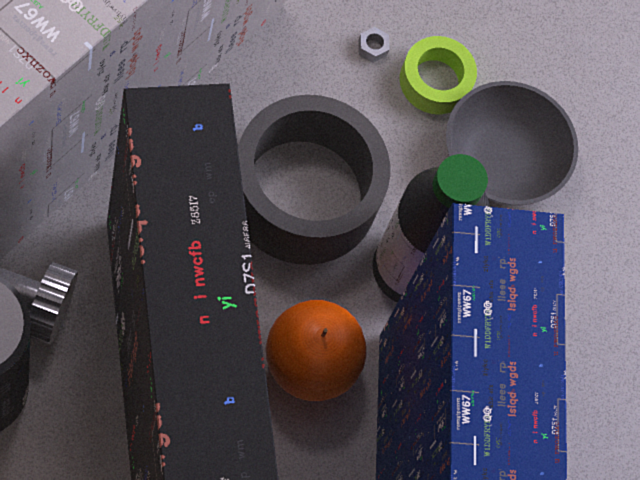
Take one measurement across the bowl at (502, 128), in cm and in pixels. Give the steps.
Real span ~ 8.8 cm
Opposite edges: (470, 91), (557, 190)
Span in pixels = sqrt((557 - 470)**2 + (190 - 91)**2) = 132 px
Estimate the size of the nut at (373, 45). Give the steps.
Real span ~ 2.4 cm
Opposite edges: (373, 27), (373, 62)
Span in pixels = 62 - 27 = 35 px
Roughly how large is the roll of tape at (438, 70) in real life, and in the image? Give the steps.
Real span ~ 5.3 cm
Opposite edges: (410, 102), (462, 45)
Span in pixels = sqrt((462 - 410)**2 + (102 - 45)**2) = 77 px
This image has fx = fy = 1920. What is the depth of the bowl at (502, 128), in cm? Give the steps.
Depth = focal length * real span / span in pixels = 1920 * 8.8 / 132 = 128.0 cm
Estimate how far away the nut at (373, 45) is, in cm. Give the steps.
Depth = focal length * real span / span in pixels = 1920 * 2.4 / 35 = 131.7 cm
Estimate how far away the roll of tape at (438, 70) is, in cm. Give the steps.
Depth = focal length * real span / span in pixels = 1920 * 5.3 / 77 = 132.2 cm
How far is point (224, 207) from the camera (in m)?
1.03
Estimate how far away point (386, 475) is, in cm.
115.1
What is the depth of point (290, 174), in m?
1.26
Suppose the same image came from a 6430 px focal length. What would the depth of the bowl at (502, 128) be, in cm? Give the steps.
Depth = focal length * real span / span in pixels = 6430 * 8.8 / 132 = 428.7 cm
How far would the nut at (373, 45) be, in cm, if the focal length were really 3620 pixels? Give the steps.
Depth = focal length * real span / span in pixels = 3620 * 2.4 / 35 = 248.2 cm
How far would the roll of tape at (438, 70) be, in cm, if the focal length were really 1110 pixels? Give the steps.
Depth = focal length * real span / span in pixels = 1110 * 5.3 / 77 = 76.4 cm
